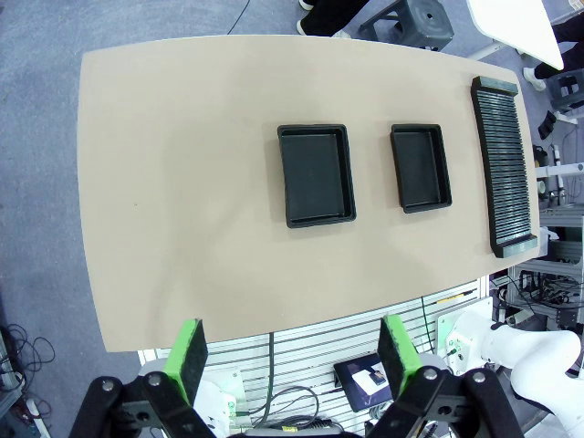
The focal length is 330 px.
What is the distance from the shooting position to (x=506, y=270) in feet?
6.11

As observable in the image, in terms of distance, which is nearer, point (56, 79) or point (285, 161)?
point (285, 161)

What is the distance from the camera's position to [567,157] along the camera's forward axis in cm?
225.8

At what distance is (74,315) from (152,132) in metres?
1.22

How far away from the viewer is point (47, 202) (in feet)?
4.02

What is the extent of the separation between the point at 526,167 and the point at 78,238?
5.790 ft

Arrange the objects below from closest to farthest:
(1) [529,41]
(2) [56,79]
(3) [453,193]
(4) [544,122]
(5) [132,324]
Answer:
(5) [132,324]
(3) [453,193]
(1) [529,41]
(2) [56,79]
(4) [544,122]

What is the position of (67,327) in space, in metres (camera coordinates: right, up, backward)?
(-1.083, -0.500, -1.263)

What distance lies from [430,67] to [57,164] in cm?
152.8

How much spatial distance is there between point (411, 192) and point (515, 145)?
40.4cm

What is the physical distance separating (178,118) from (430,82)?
586mm

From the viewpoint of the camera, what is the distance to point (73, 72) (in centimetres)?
121.6

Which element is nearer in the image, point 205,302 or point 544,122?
point 205,302

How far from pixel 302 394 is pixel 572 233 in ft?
7.14

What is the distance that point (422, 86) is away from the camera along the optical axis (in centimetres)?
70.0

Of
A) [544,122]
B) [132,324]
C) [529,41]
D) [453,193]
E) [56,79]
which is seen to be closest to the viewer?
[132,324]

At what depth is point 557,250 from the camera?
1.73m

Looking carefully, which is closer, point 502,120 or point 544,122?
point 502,120

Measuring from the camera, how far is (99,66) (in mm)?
515

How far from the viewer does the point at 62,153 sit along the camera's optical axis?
1236 mm

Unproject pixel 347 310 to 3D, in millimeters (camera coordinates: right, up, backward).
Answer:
(114, -182, -661)

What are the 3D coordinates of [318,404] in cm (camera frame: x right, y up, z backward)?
(7.0, -49.1, -79.4)

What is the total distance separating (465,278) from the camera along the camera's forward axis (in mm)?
746
